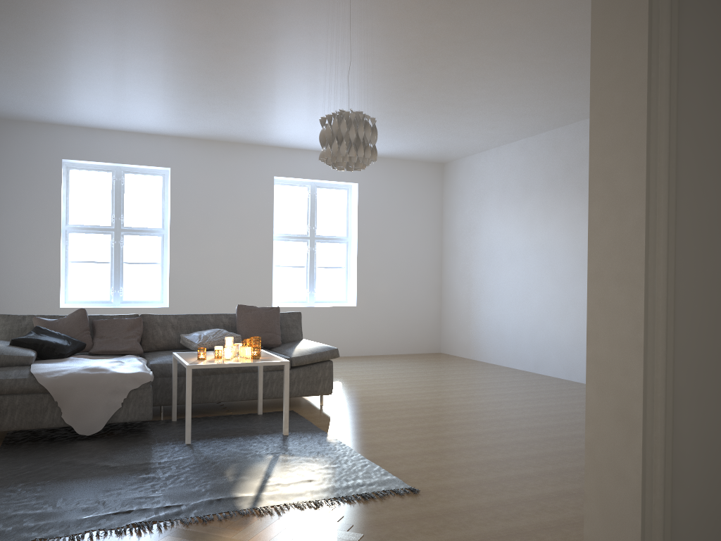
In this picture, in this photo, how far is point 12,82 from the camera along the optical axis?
5617 millimetres

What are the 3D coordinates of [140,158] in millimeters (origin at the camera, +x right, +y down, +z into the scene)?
(-2654, -1465, 7530)

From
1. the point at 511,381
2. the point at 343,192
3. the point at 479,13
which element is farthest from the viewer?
the point at 343,192

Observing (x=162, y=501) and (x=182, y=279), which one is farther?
(x=182, y=279)

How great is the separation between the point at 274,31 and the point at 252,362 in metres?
2.30

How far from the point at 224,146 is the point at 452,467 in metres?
5.65

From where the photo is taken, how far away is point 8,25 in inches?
170

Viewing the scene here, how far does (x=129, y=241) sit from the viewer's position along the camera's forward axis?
25.3 ft

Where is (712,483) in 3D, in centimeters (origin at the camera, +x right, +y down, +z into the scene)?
(69, 40, 122)

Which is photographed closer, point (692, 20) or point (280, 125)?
point (692, 20)

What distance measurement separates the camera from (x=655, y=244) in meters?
1.16

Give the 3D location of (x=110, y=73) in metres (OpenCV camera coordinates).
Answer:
(-2.13, -1.76, 5.33)

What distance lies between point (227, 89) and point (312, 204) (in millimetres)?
3051

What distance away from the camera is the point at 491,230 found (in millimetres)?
8110

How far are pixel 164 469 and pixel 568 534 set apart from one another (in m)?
2.10

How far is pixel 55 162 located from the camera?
23.5ft

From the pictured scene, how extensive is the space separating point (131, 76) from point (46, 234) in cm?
267

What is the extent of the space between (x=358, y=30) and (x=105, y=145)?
426 cm

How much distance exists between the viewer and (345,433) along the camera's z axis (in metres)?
4.29

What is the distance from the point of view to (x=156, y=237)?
25.7 ft

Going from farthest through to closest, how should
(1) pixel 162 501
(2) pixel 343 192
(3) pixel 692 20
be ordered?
(2) pixel 343 192
(1) pixel 162 501
(3) pixel 692 20

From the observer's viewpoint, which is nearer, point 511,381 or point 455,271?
point 511,381

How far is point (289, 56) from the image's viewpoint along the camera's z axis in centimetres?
486
